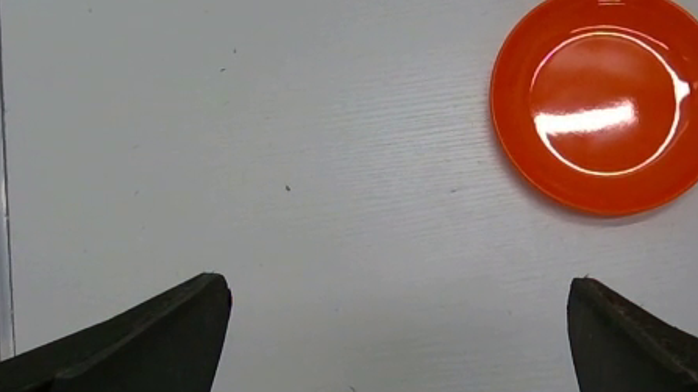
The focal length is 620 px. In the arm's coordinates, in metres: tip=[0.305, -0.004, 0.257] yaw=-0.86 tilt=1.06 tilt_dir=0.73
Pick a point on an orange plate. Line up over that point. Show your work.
Orange plate: pixel (611, 98)
Where the gripper would land: (423, 313)
Error right in the picture ≈ 0.121 m
Error up in the picture ≈ 0.137 m
Picture right, in the arm's axes = (cos(yaw), sin(yaw)) = (cos(-0.86), sin(-0.86)) = (0.652, -0.758)
Picture up, in the arm's axes = (-sin(yaw), cos(yaw)) = (0.758, 0.652)
Move = error right × picture right + error up × picture up = 0.121 × (0.652, -0.758) + 0.137 × (0.758, 0.652) = (0.183, -0.002) m
New position = tip + move = (0.305, -0.004) + (0.183, -0.002) = (0.488, -0.006) m
Length of the move = √(0.183² + (-0.002)²) = 0.183 m
Lined up to begin with (within 0.02 m)? 0.183 ≥ 0.02, so no
